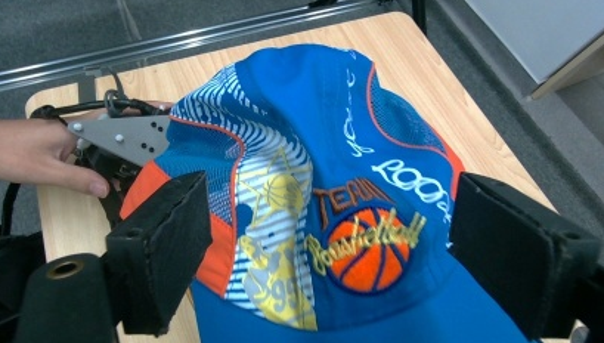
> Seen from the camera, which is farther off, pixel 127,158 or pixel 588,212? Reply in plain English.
Pixel 588,212 is further away.
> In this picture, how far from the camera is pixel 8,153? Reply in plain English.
About 10.7 inches.
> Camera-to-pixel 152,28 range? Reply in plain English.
About 50.3 inches from the camera.
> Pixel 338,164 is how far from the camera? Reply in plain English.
Around 4.5 inches.
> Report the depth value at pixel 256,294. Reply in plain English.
5.2 inches or so.
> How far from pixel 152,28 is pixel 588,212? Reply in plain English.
About 70.4 inches.
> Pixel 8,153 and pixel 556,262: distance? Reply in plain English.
Approximately 14.5 inches.
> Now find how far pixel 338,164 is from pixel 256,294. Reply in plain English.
Around 2.5 inches.
